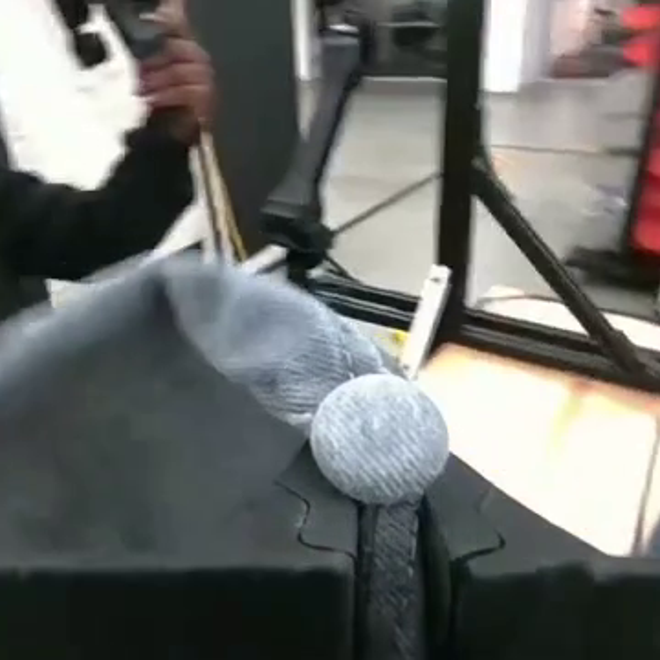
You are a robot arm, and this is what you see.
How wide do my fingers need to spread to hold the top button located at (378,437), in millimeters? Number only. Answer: 18
